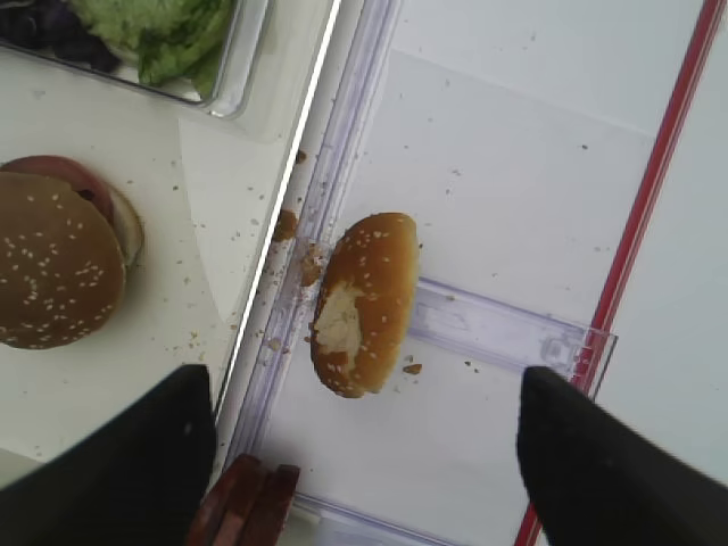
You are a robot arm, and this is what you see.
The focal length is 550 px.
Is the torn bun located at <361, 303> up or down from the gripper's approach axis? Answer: down
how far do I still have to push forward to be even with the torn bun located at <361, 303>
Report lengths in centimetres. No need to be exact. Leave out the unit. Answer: 11
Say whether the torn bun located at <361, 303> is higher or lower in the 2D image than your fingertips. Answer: Higher.
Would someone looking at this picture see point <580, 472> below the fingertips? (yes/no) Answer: Yes.
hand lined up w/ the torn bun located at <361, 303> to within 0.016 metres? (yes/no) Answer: No.
